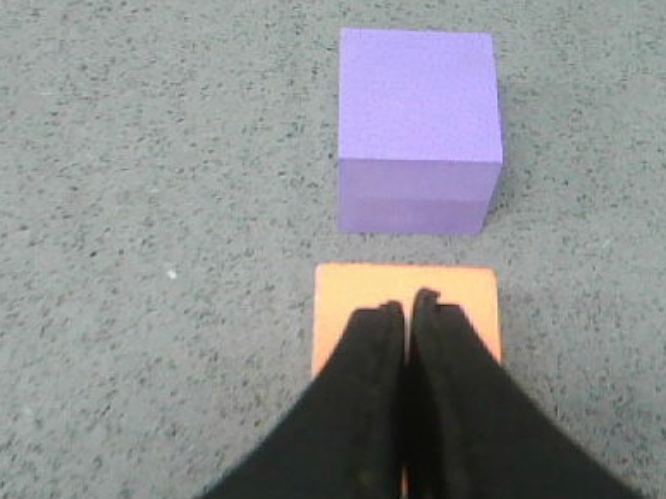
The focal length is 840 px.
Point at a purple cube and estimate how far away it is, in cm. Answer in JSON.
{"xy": [422, 152], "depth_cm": 30.5}
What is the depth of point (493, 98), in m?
0.319
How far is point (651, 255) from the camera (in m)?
0.358
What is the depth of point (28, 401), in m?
0.308
